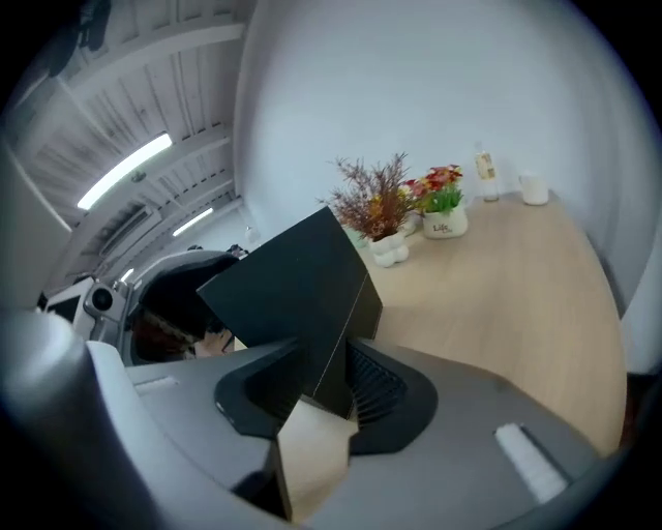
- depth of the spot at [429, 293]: 10.2 inches
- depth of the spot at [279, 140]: 46.0 inches
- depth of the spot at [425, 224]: 15.8 inches
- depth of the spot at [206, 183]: 100.4 inches
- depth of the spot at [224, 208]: 128.4 inches
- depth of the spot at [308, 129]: 35.1 inches
